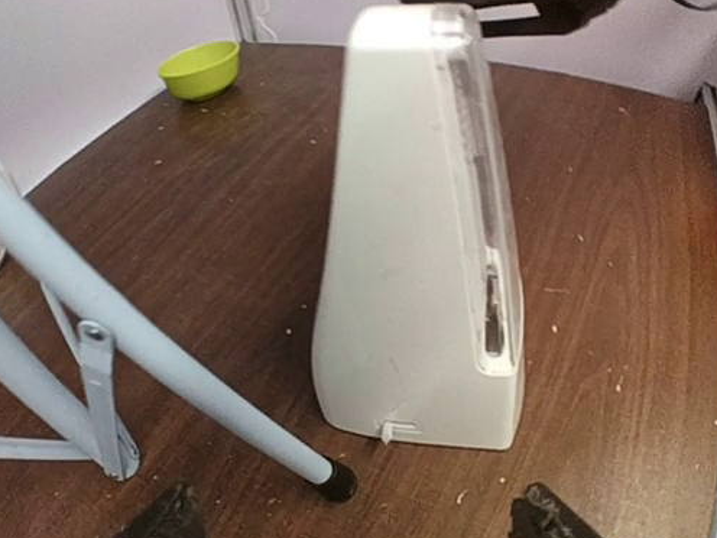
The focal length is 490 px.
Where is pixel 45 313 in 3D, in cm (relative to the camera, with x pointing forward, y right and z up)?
(34.8, -26.0, -3.8)

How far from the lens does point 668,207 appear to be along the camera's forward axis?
1.136 feet

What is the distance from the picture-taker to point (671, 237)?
12.71 inches

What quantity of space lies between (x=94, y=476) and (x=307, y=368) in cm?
15.0

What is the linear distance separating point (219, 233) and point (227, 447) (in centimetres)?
18.9

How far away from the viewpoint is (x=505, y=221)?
16.9 centimetres

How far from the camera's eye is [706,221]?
33.0 cm

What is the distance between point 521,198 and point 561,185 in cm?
4.1

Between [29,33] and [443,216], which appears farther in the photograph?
[29,33]

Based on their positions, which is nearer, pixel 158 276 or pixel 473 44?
pixel 473 44

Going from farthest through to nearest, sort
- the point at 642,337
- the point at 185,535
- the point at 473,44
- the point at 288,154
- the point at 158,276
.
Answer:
the point at 288,154
the point at 158,276
the point at 642,337
the point at 473,44
the point at 185,535

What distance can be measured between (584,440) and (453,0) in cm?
22.3

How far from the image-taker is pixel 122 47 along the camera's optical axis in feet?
1.930

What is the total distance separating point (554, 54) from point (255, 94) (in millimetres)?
398

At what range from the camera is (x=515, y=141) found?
433 millimetres

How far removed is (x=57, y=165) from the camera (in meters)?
0.552

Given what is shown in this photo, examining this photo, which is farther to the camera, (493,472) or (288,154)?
(288,154)

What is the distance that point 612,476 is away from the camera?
21.4 centimetres

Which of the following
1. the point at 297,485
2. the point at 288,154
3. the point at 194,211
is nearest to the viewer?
the point at 297,485

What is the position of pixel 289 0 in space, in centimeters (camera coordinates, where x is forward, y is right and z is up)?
(71.8, -11.3, 44.3)

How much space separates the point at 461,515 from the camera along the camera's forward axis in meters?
0.215

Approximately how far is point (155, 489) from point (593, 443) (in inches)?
9.53

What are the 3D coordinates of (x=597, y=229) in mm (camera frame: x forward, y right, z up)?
(339, 181, 30)
